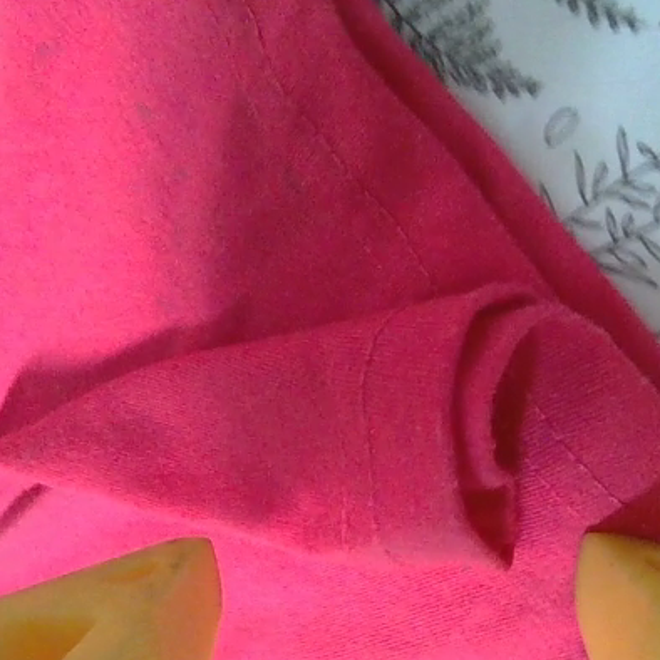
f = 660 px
**The red cloth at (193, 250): how far in front of the fingers, along the direction the hand points? Answer in cm. Return JSON.**
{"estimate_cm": 3.1}

**Relative to the claw's center line in the wrist camera, how far up or down is the red cloth? Answer in cm. Return JSON. Count down as positive.**
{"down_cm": -3.7}

**left/right distance from the fingertips to the red cloth
Answer in cm. Return JSON. Positive means right.**
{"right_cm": -3.3}

